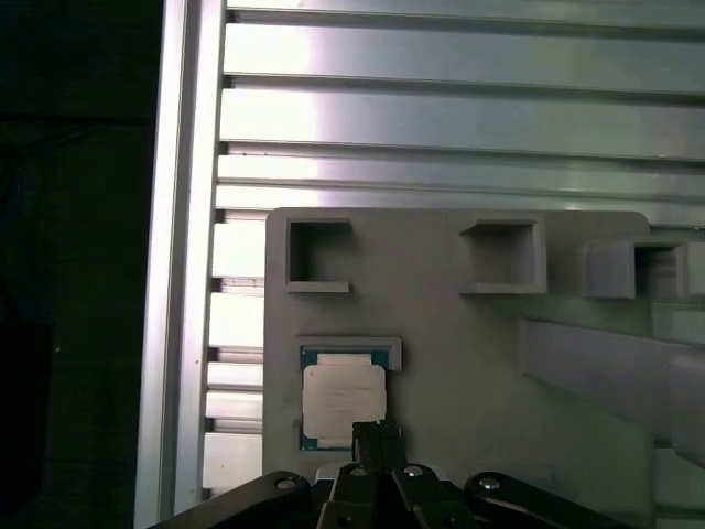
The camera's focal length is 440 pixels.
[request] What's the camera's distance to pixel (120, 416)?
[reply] I'd estimate 108 centimetres.
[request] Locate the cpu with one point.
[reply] (344, 400)
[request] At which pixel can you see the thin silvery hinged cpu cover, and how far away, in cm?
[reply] I don't see any thin silvery hinged cpu cover in this image.
